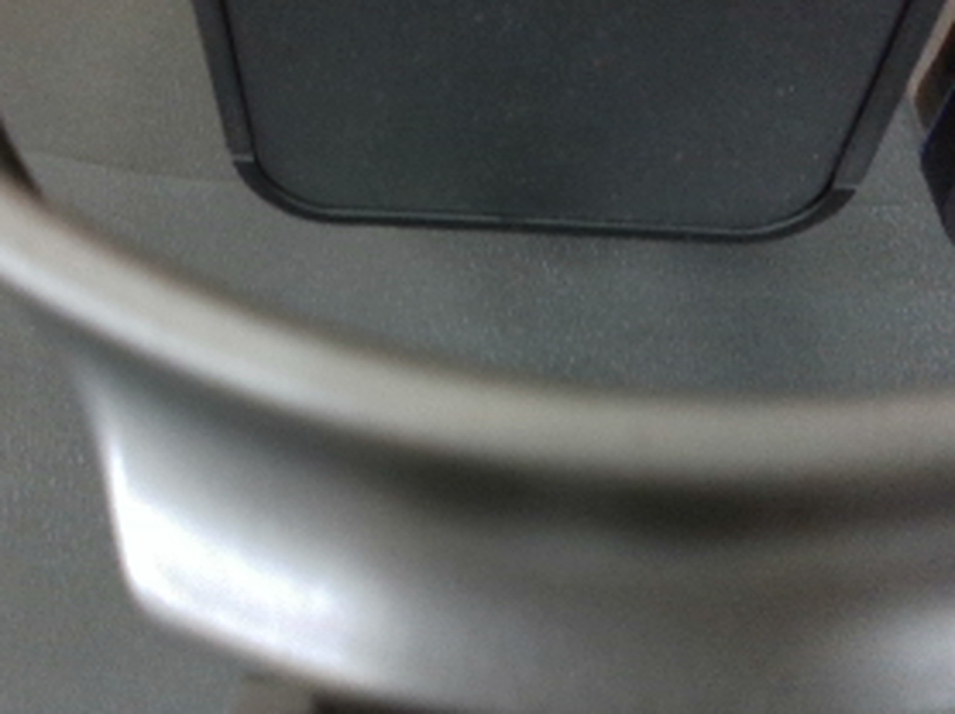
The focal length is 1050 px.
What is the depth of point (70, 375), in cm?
32.0
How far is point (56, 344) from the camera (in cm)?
32.6
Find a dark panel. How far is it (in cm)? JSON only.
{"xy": [544, 56], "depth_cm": 18.0}
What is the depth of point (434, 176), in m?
0.21
